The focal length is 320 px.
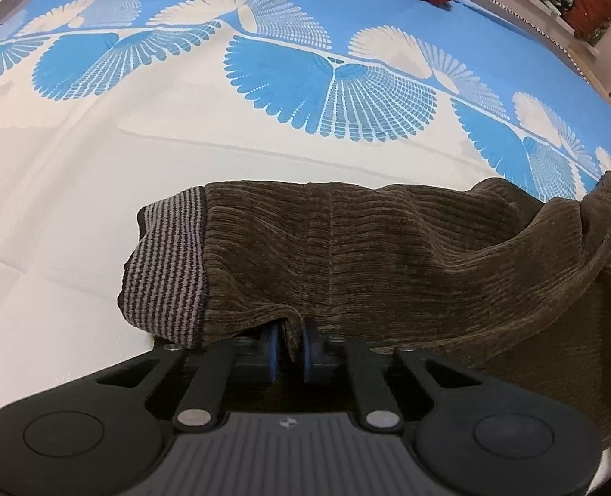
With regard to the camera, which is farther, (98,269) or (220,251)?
(98,269)

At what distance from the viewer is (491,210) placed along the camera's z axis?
0.18 metres

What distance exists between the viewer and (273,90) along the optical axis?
11.88 inches

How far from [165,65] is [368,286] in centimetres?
32.0

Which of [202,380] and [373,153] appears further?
[373,153]

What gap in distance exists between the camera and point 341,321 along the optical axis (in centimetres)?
14.8

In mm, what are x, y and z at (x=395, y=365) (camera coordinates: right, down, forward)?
(28, 36, 90)

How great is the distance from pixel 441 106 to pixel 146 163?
0.35 meters

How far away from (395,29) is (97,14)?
0.50 m

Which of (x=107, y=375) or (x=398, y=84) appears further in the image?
(x=398, y=84)

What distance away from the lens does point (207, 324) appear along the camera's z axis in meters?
0.12

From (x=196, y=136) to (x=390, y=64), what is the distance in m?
0.29

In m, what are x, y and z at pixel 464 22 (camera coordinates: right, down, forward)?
(0.398, -0.551, 0.568)

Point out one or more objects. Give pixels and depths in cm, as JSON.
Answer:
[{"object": "grey striped waistband", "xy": [166, 265], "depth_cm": 12.5}]

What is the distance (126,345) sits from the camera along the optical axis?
17.8 centimetres

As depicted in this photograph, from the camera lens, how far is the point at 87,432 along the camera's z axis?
4.6 centimetres

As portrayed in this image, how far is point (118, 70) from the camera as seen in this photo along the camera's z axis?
0.903ft

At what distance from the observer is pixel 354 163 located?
0.924ft
